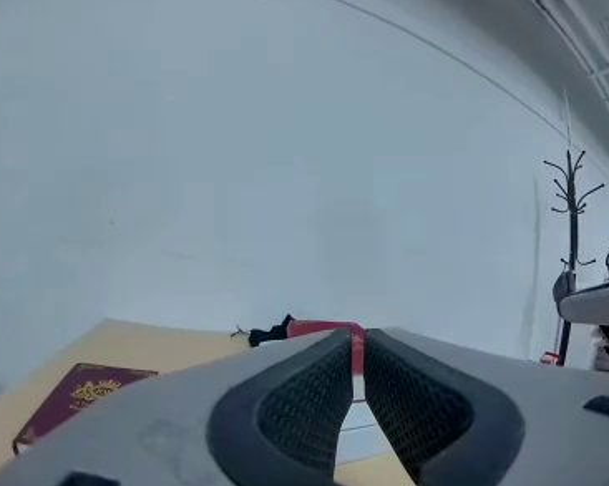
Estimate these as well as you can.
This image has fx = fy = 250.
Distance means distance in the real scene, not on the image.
Say how far the point at (515, 183) is from the point at (418, 57).
Close to 0.893 m.

What is the depth separation between the point at (390, 29) and the point at (515, 183), the farther of the two?
0.234 m, approximately.

What margin of depth does the point at (392, 291) have over the point at (272, 194)?
Something like 0.119 m.

Less than 0.4 m from the camera: is that where the point at (418, 57) is?
no

